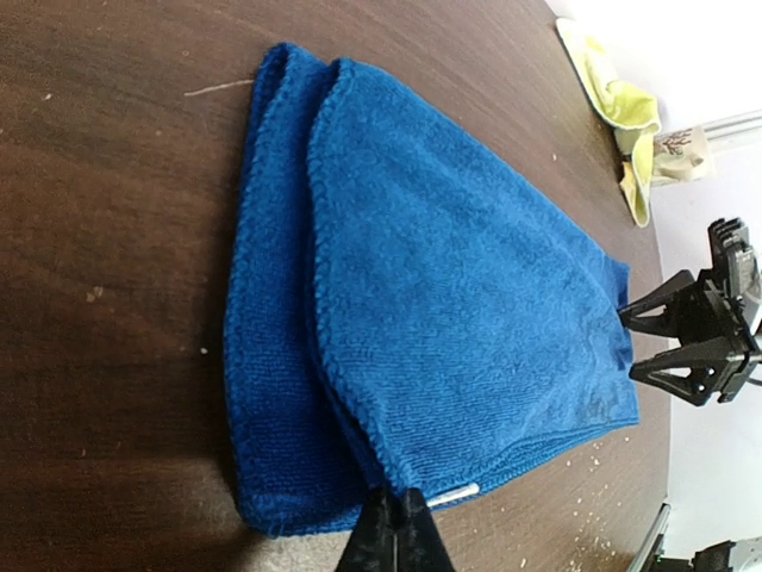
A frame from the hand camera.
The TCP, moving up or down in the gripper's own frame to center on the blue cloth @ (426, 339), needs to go 21 millimeters up.
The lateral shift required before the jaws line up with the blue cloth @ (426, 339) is 10 millimeters to the right.
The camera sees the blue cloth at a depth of 129 millimeters.
